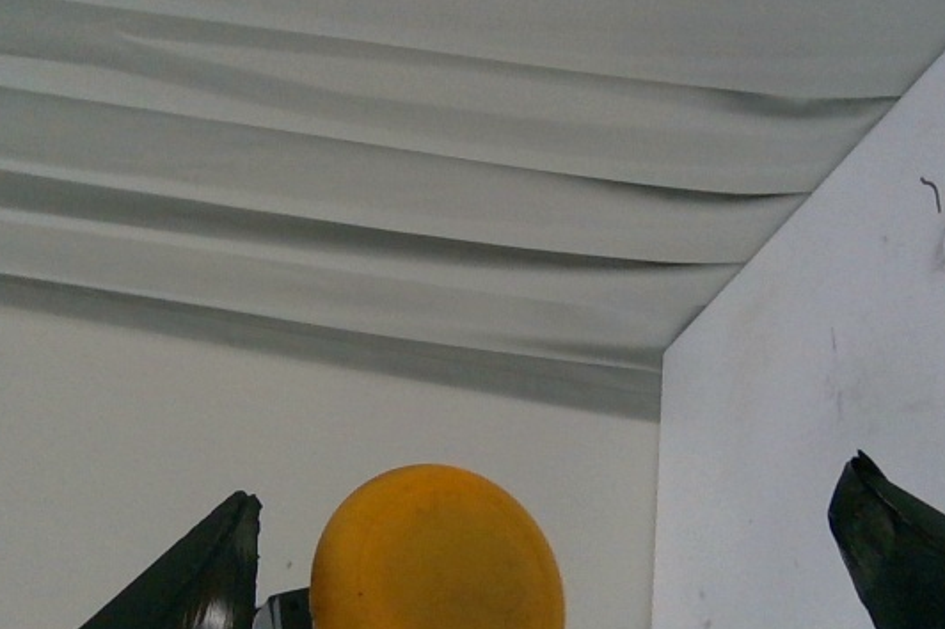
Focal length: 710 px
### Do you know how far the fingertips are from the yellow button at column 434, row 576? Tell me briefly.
The yellow button at column 434, row 576 is located 0.6 inches from the end effector's fingertips.

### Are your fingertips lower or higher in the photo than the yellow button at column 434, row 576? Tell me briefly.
The fingertips are higher in the photo.

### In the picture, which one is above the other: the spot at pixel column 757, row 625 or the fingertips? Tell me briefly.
The fingertips appear above the spot at pixel column 757, row 625 in the picture.

